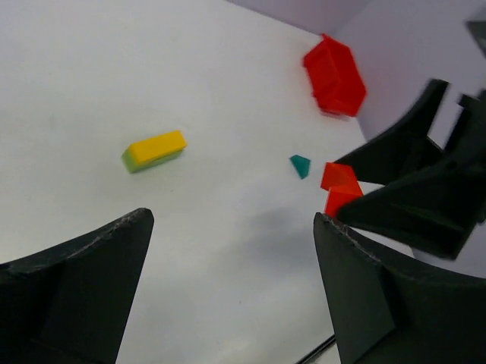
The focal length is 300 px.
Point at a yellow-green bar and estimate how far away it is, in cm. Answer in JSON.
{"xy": [153, 149], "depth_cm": 37.3}
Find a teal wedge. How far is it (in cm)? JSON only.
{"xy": [301, 166], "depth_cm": 58.5}
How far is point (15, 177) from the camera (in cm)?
30.6
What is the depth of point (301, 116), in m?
0.67
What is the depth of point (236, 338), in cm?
38.7
